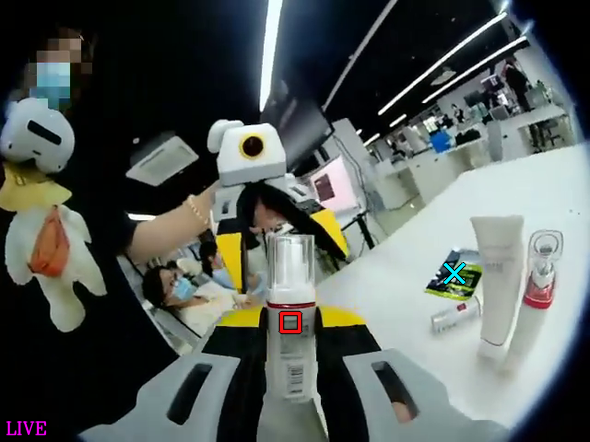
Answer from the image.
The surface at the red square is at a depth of 0.1 meters.
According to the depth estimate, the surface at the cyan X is 0.3 meters from the camera.
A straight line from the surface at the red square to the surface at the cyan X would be 0.4 meters long.
